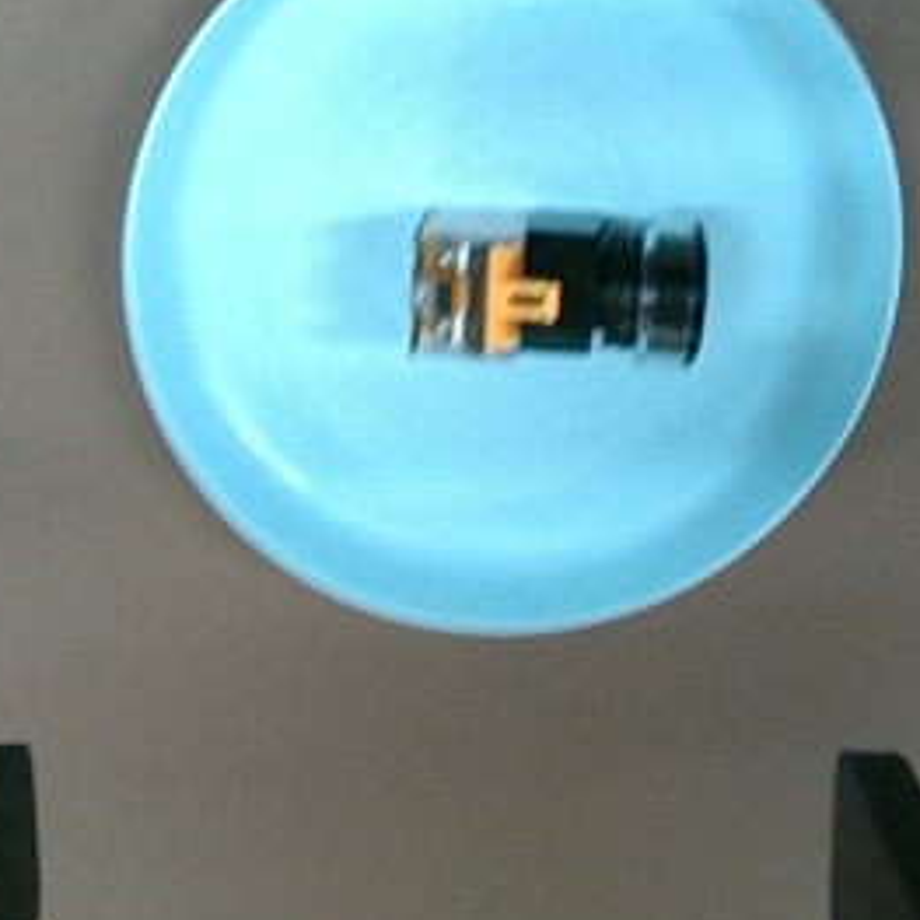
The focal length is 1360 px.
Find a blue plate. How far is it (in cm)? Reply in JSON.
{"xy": [494, 36], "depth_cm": 32.4}
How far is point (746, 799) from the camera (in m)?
0.391
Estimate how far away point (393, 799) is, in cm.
37.8
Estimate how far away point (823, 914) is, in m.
0.404
